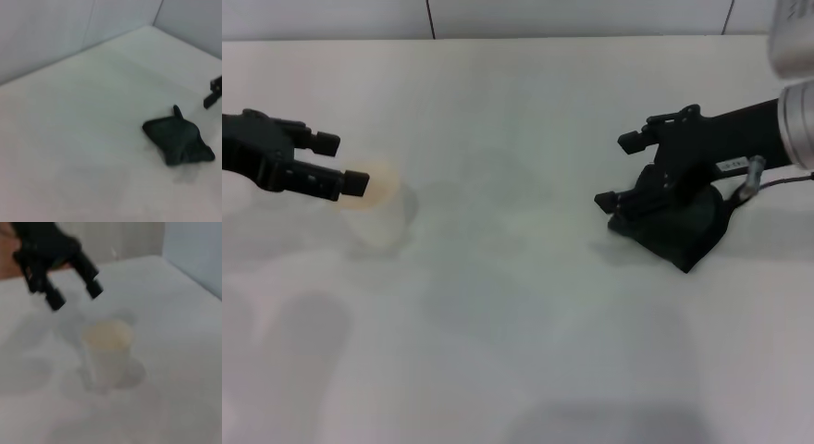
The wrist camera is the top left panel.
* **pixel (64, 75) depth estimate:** 22.6 in.
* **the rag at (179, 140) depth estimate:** 19.4 in.
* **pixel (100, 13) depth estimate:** 25.1 in.
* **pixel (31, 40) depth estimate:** 19.9 in.
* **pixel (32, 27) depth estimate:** 19.2 in.
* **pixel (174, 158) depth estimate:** 17.7 in.
